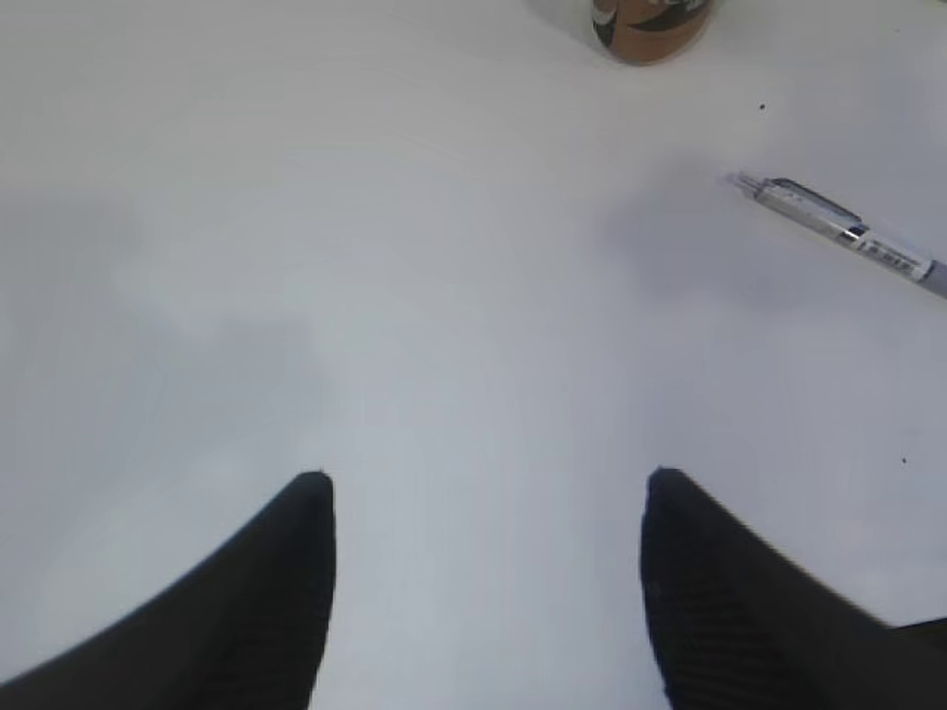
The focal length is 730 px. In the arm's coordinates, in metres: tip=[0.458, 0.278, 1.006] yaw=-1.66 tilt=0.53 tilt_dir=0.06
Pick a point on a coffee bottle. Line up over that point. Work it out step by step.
Coffee bottle: at (642, 30)
Where the gripper would land: (522, 472)
Offset right in the picture ≈ 0.056 m
Offset up in the picture ≈ 0.201 m
Picture right, in the arm's axes = (cos(yaw), sin(yaw)) = (cos(-1.66), sin(-1.66)) = (-0.089, -0.996)
Picture up, in the arm's axes = (-sin(yaw), cos(yaw)) = (0.996, -0.089)
Move = offset right * picture right + offset up * picture up = 0.056 * (-0.089, -0.996) + 0.201 * (0.996, -0.089) = (0.195, -0.074) m
Goal = tip + move = (0.458, 0.278) + (0.195, -0.074) = (0.653, 0.204) m
Distance to move = sqrt(0.195^2 + (-0.074)^2) = 0.209 m
Lined up already (within 0.02 m)? 0.209 >= 0.02, so no
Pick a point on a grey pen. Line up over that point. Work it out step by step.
Grey pen: at (784, 195)
Where the gripper would land: (522, 472)
Offset right in the picture ≈ 0.124 m
Offset up in the picture ≈ 0.131 m
Picture right, in the arm's axes = (cos(yaw), sin(yaw)) = (cos(-1.66), sin(-1.66)) = (-0.089, -0.996)
Picture up, in the arm's axes = (-sin(yaw), cos(yaw)) = (0.996, -0.089)
Move = offset right * picture right + offset up * picture up = 0.124 * (-0.089, -0.996) + 0.131 * (0.996, -0.089) = (0.119, -0.135) m
Goal = tip + move = (0.458, 0.278) + (0.119, -0.135) = (0.577, 0.143) m
Distance to move = sqrt(0.119^2 + (-0.135)^2) = 0.180 m
Lined up already (within 0.02 m)? 0.180 >= 0.02, so no
